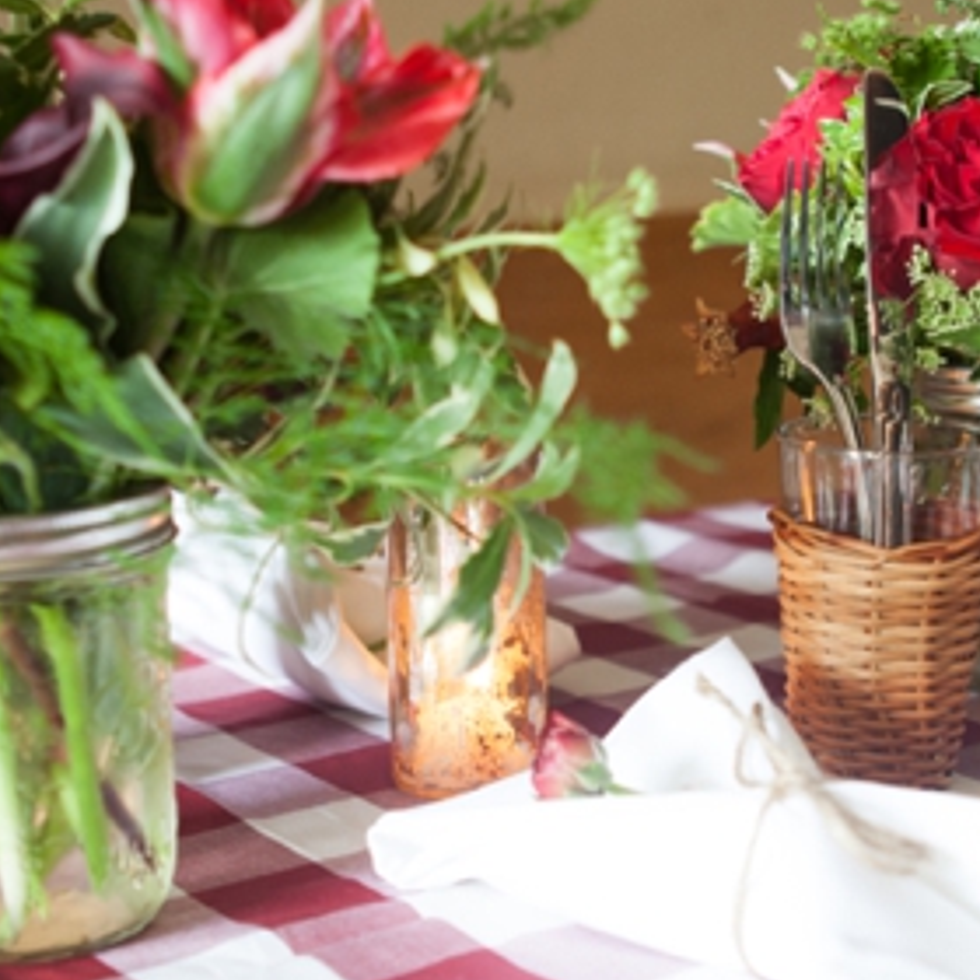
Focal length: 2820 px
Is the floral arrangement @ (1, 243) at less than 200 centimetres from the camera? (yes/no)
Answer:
Yes.
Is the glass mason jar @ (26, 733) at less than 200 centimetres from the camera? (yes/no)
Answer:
Yes.
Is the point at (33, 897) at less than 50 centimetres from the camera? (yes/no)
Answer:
No.
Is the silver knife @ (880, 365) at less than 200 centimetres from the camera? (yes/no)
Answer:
Yes.
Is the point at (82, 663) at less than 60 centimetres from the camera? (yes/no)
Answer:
No.
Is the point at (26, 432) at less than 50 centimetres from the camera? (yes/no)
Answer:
No.
